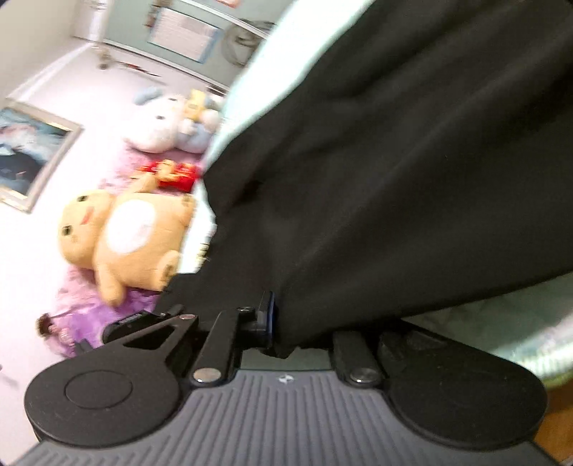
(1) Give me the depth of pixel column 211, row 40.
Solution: 1848 mm
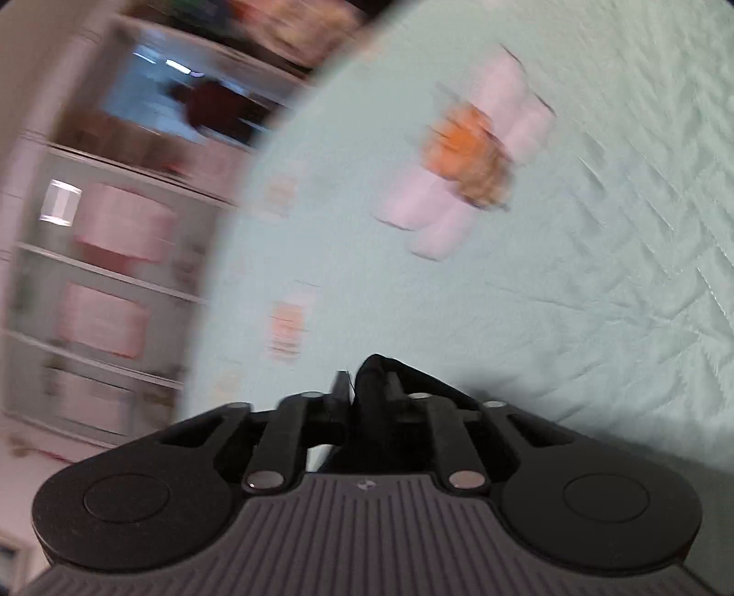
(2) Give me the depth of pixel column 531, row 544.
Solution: 38 mm
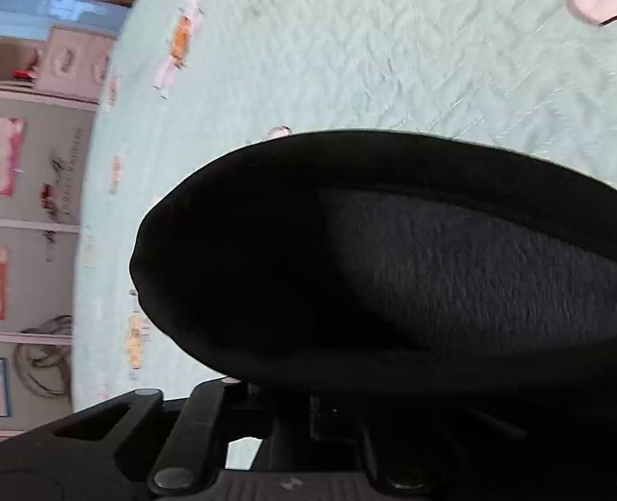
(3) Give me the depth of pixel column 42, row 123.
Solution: 1617 mm
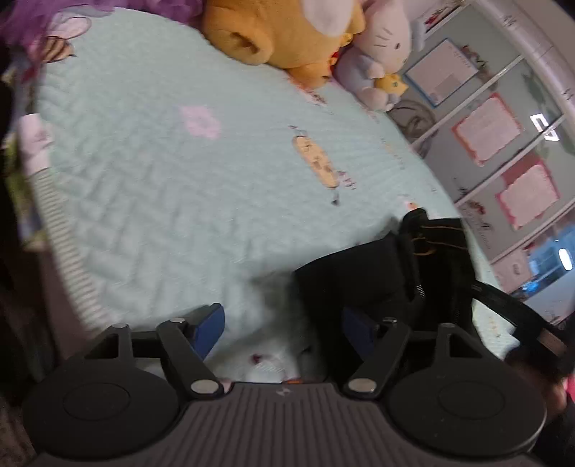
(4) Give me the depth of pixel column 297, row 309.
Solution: 191 mm
